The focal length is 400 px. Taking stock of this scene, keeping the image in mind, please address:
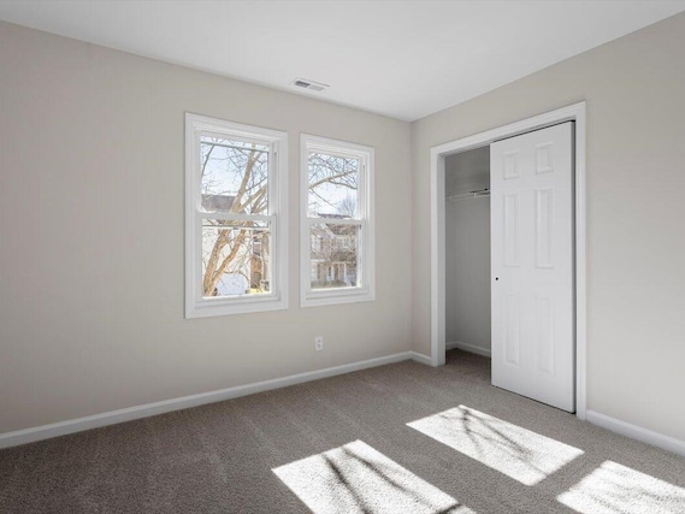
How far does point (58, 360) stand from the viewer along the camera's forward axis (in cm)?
252

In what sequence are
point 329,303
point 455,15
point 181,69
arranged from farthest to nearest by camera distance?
1. point 329,303
2. point 181,69
3. point 455,15

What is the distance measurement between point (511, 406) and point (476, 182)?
2.47 meters

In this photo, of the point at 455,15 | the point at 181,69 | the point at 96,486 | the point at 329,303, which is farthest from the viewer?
the point at 329,303

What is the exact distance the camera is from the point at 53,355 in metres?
2.51

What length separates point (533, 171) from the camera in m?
3.26

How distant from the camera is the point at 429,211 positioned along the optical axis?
4192 millimetres

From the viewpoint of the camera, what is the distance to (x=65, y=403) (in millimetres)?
2549

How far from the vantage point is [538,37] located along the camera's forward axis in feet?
8.92

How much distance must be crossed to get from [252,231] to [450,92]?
2.14 meters

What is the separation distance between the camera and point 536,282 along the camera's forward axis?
10.8 feet

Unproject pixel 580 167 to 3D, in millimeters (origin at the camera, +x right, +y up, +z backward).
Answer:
(1691, 634, -2932)

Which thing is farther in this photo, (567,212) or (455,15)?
(567,212)

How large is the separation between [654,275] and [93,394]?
3709 millimetres

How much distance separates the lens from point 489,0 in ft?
7.61

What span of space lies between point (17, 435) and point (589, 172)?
413cm

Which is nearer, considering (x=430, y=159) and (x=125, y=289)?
(x=125, y=289)

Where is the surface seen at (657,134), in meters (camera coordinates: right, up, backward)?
(1.94, 0.76, -2.56)

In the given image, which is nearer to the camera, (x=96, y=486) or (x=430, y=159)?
(x=96, y=486)

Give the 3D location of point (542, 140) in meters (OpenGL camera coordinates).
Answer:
(1.55, 0.91, -3.20)

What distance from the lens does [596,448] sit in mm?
2505

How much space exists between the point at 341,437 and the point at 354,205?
2.27 metres

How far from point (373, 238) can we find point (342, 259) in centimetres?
40
